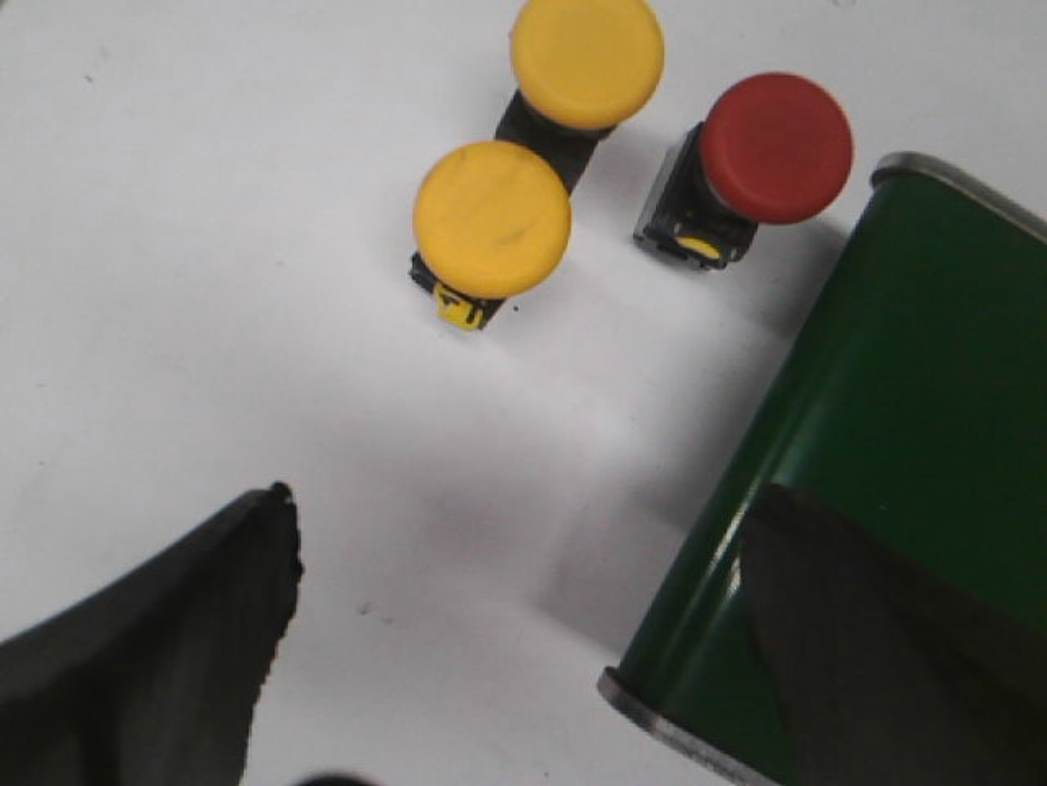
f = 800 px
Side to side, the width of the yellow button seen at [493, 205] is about 37 millimeters.
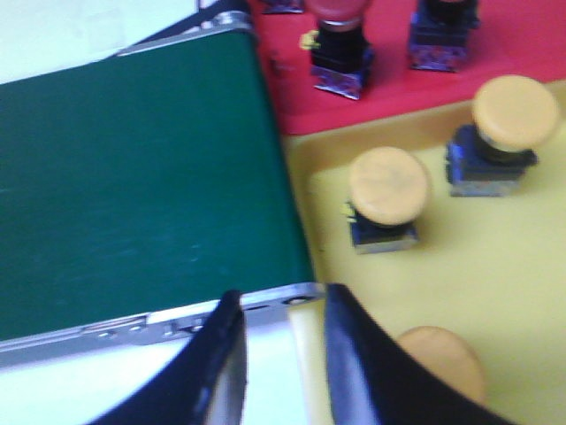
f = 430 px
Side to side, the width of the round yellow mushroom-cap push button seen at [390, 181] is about 35 millimeters.
